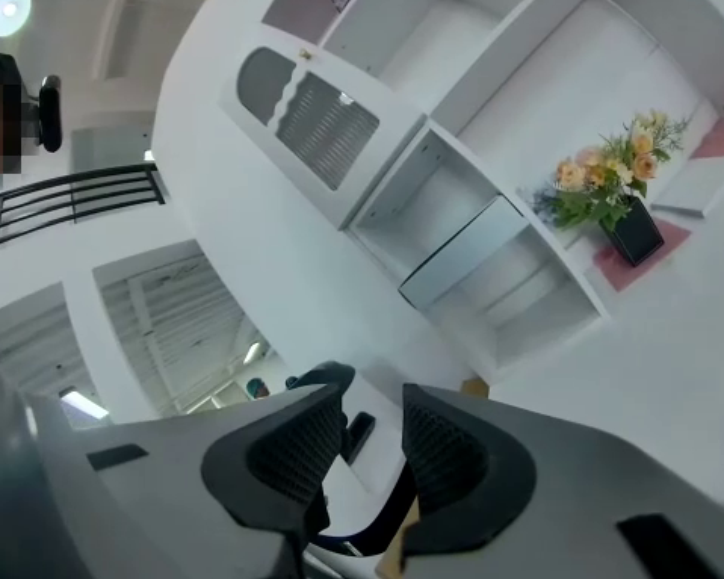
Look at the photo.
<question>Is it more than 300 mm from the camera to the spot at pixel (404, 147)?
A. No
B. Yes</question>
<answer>B</answer>
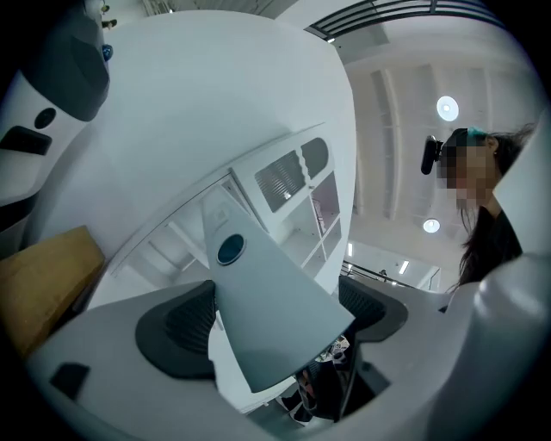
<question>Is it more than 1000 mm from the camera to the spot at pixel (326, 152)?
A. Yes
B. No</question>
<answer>B</answer>
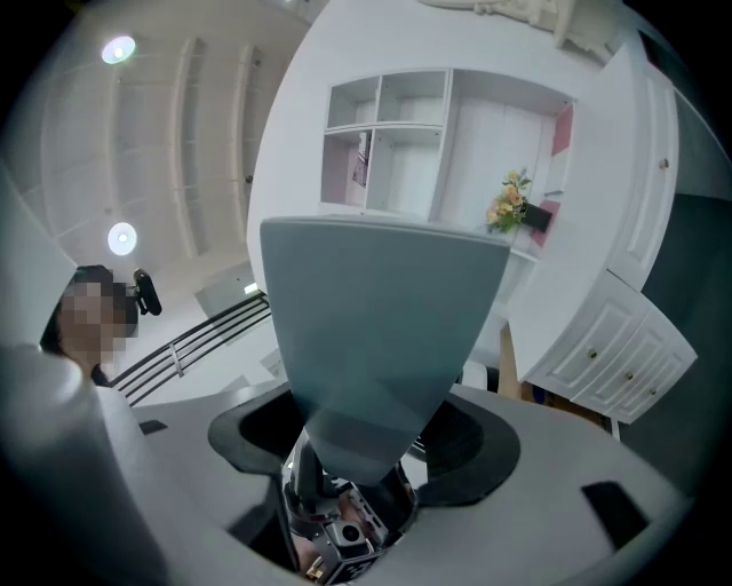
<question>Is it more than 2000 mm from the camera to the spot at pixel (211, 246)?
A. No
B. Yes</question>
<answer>B</answer>
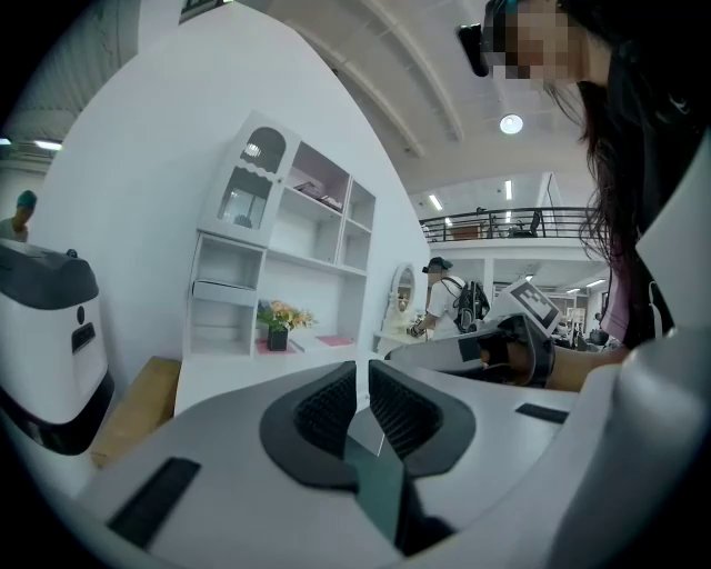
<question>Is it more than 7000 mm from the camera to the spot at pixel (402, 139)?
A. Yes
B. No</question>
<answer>B</answer>
